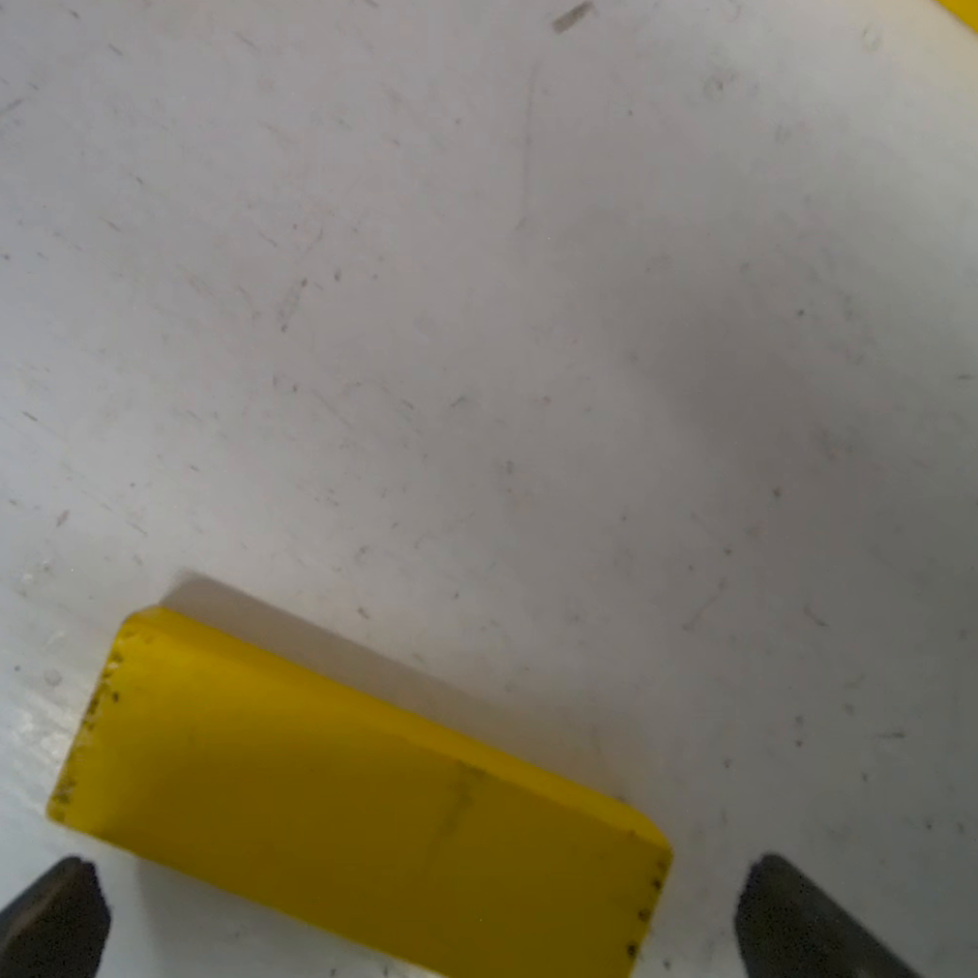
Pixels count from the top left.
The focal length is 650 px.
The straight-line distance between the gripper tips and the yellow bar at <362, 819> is 1.4 cm.
